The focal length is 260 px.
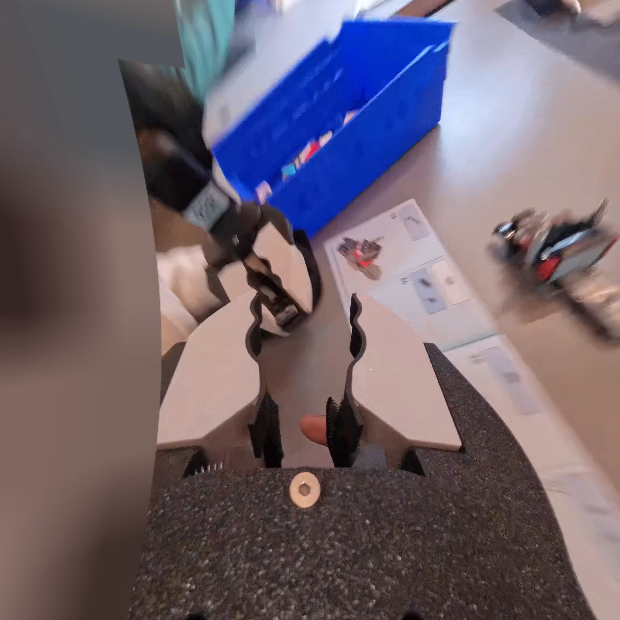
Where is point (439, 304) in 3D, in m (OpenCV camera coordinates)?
(0.131, -0.005, 0.265)

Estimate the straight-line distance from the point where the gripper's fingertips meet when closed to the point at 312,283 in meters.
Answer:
0.180

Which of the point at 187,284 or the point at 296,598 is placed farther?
the point at 187,284

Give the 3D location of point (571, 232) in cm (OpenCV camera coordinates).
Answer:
(19.7, -5.8, 19.6)

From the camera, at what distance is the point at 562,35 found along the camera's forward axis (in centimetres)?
33.5

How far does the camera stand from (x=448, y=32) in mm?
283

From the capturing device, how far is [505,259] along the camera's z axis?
0.255 meters

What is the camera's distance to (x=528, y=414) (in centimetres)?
20.0

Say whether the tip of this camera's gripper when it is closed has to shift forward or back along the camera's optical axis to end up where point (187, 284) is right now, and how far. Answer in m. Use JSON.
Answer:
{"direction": "forward", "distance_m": 0.213}

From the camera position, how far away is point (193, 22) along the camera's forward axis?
2.046ft

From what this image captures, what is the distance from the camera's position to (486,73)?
1.195 ft

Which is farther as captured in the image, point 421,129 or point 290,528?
point 421,129

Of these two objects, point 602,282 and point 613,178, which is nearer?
point 602,282

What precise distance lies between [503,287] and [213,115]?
75.9 cm

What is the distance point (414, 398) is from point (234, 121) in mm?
712

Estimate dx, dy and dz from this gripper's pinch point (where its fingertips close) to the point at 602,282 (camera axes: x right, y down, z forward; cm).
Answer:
(22.8, -1.3, 5.7)

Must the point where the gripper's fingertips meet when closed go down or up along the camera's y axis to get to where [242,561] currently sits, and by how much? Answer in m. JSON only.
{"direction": "down", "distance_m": 0.048}

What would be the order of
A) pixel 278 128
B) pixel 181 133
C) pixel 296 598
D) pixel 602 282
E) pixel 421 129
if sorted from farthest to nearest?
pixel 181 133 → pixel 278 128 → pixel 421 129 → pixel 602 282 → pixel 296 598

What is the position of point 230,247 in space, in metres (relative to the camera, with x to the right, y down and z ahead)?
(-0.072, -0.057, 0.237)

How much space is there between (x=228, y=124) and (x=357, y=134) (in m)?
0.439

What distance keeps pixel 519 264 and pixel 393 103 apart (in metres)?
0.227

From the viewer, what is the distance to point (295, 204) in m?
0.326

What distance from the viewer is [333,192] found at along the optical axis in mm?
347

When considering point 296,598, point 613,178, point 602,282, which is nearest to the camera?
point 296,598

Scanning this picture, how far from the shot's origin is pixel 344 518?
0.046 m

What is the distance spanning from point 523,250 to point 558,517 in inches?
8.13

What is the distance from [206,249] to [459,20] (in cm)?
58.3
